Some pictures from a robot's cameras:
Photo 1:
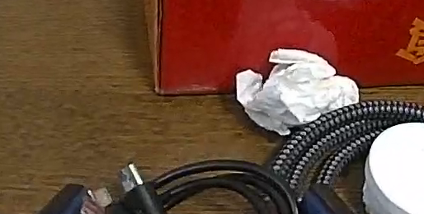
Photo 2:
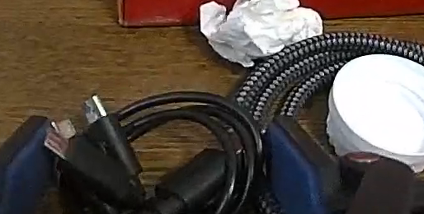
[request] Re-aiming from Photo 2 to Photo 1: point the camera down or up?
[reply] up
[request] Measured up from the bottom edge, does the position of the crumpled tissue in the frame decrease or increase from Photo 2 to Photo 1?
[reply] decrease
